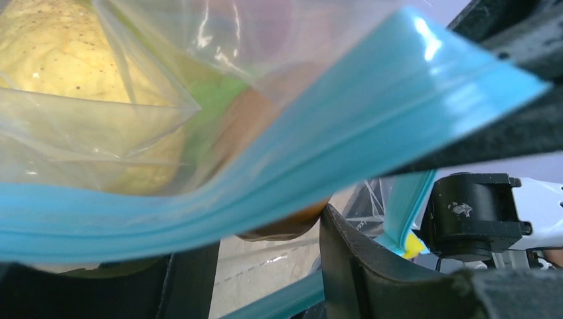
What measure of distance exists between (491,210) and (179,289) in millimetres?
304

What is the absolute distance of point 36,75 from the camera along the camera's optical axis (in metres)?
0.117

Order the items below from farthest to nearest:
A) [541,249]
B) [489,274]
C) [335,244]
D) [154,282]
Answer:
[541,249] → [335,244] → [154,282] → [489,274]

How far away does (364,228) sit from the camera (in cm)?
35.5

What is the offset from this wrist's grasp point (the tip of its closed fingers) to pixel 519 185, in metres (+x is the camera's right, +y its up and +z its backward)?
(0.242, 0.000, -0.135)

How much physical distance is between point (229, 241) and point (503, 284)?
0.647 feet

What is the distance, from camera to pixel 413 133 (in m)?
0.047

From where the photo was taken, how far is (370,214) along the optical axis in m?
0.370

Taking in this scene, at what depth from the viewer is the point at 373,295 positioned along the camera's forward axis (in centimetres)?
5.3

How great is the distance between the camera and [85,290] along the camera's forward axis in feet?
0.141

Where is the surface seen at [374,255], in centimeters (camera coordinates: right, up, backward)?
(2.5, -2.7, -8.0)

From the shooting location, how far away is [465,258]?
0.287 meters

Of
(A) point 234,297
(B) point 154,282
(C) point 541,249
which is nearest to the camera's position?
(B) point 154,282

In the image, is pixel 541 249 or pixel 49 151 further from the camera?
pixel 541 249

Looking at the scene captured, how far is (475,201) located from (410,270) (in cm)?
27.0

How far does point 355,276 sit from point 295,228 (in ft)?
0.212

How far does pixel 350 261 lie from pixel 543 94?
2.12 inches

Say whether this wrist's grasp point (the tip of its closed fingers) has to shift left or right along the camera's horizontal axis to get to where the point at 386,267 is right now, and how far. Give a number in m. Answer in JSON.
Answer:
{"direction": "right", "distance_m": 0.032}

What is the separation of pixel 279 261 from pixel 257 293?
0.111 ft

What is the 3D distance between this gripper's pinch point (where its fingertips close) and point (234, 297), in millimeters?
98

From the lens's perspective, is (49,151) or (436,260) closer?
(49,151)

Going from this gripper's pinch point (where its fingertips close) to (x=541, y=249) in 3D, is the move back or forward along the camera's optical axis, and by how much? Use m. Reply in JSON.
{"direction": "forward", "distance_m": 0.139}

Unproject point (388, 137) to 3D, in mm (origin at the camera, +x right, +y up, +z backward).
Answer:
(18, 4, -50)

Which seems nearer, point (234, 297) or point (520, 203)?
point (234, 297)

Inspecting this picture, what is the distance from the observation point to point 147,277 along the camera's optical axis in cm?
5.9

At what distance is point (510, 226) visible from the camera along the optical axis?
264mm

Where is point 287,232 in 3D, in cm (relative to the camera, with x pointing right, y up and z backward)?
(0.1, -3.2, -12.9)
